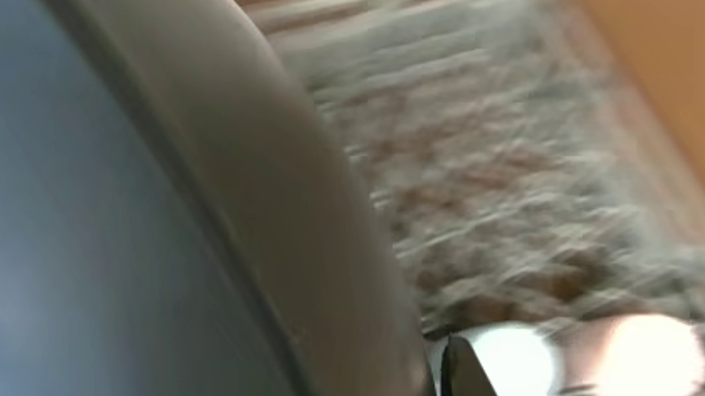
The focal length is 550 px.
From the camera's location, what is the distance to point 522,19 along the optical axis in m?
0.57

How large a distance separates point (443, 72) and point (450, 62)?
0.045 ft

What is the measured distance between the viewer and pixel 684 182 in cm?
51.9

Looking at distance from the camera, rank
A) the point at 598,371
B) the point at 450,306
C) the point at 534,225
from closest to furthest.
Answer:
1. the point at 598,371
2. the point at 450,306
3. the point at 534,225

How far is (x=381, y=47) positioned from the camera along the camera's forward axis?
52.7 cm

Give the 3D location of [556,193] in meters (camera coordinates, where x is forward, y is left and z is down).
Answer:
(0.495, -0.193, -0.004)

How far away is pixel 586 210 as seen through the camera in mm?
487

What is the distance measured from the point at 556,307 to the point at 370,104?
0.826ft

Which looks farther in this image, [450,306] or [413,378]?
[450,306]

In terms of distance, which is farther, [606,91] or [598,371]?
[606,91]

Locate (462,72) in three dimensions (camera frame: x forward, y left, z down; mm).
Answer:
(540, -112, -127)

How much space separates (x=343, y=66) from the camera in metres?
0.52

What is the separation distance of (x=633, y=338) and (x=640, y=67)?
12.92 inches

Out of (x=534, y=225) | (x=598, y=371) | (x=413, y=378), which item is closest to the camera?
(x=413, y=378)

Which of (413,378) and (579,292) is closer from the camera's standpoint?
(413,378)

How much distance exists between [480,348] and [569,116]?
0.28m

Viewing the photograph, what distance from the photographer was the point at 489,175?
502mm

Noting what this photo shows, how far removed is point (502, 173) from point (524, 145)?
0.04 metres

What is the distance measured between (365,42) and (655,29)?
30.1 cm

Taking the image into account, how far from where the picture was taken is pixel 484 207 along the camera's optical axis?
1.609ft

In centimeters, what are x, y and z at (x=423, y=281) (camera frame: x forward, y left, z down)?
(45.9, -6.2, 7.0)

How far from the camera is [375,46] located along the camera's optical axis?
526 mm

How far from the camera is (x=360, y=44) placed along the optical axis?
0.53 meters
